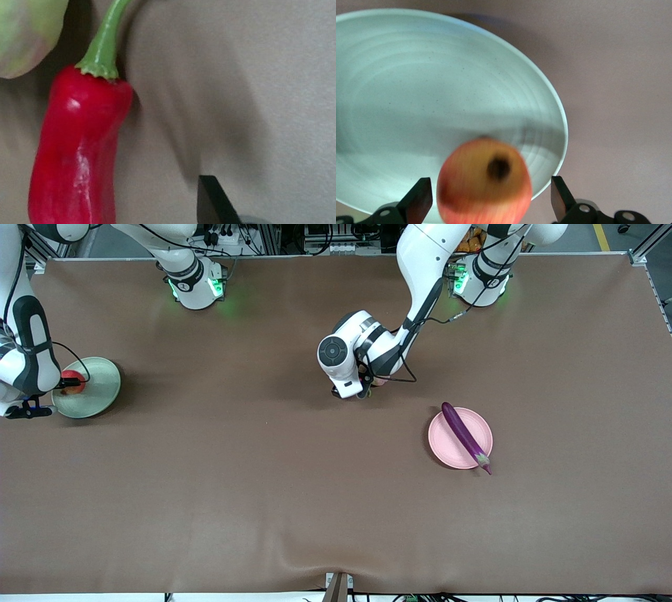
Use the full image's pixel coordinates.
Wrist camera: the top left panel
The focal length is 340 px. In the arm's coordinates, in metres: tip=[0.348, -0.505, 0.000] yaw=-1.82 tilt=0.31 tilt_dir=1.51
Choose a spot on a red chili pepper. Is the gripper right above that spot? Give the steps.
Red chili pepper: pixel (78, 180)
Going straight down, the gripper lands at: (97, 194)
Offset right in the image ~ 0.005 m (as if seen from straight overhead; perspective puts the point's pixel left of the landing spot)
Offset up in the image ~ 0.023 m
Image right, in the arm's axes = (cos(yaw), sin(yaw)) = (cos(-1.82), sin(-1.82)) = (-0.247, -0.969)
Image up, in the arm's axes = (-sin(yaw), cos(yaw)) = (0.969, -0.247)
Move = offset right * image right + offset up * image up = 0.005 * (-0.247, -0.969) + 0.023 * (0.969, -0.247) = (0.021, -0.011) m
Goal = tip + move = (0.348, -0.505) + (0.021, -0.011) = (0.369, -0.516) m
Length of the move = sqrt(0.021**2 + (-0.011)**2) = 0.024 m
Lined up (within 0.02 m)? 0.024 >= 0.02, so no
